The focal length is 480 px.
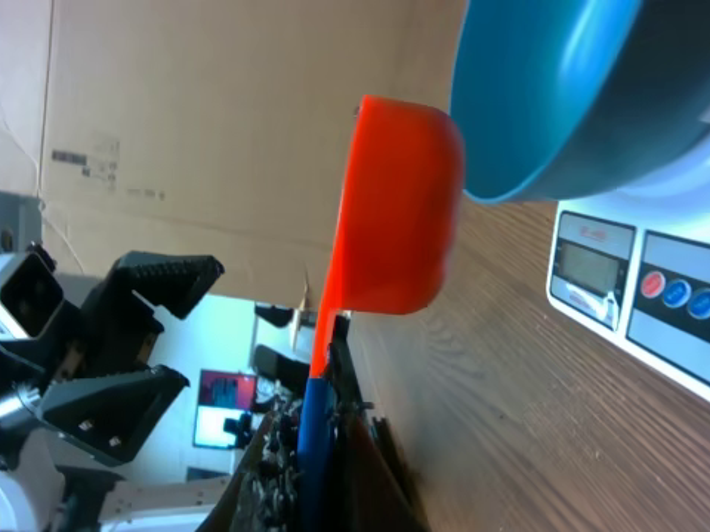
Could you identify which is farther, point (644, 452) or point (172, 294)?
point (172, 294)

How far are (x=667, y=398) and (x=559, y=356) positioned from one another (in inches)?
3.52

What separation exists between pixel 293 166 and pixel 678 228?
0.838 meters

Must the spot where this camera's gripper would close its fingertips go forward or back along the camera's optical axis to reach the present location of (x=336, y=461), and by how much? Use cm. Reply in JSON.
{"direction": "back", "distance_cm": 2.0}

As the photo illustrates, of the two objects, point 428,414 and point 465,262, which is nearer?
point 465,262

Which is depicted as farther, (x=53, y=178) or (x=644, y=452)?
(x=53, y=178)

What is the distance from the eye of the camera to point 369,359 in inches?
34.09

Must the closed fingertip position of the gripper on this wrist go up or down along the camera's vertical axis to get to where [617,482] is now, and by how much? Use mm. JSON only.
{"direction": "down", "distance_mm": 79}

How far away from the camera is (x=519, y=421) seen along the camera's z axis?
1.178 ft

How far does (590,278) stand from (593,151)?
122 mm

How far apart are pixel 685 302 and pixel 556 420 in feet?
0.440

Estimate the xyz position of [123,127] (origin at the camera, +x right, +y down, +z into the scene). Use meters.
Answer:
(-0.453, -0.271, 0.911)

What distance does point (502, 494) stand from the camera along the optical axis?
36.6cm

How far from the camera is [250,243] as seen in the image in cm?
103.7

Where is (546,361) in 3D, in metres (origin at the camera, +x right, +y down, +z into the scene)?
(0.131, 0.066, 0.338)

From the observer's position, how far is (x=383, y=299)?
110 millimetres

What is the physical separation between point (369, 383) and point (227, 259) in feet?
1.395

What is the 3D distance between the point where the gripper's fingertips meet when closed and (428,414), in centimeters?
47.7

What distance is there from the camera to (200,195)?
38.75 inches

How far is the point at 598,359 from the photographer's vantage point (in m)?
0.288

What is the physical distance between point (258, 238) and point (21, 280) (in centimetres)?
76.3

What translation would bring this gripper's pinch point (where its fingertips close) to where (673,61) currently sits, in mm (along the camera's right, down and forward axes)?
(105, -98, 59)

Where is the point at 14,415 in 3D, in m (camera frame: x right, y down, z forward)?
(-0.259, 0.114, 0.349)

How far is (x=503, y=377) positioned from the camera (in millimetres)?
394

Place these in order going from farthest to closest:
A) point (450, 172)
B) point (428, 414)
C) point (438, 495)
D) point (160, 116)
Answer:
1. point (160, 116)
2. point (428, 414)
3. point (438, 495)
4. point (450, 172)

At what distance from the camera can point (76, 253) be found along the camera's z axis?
99.1 cm

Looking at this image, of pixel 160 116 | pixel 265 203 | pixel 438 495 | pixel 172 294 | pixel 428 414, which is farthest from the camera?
pixel 265 203
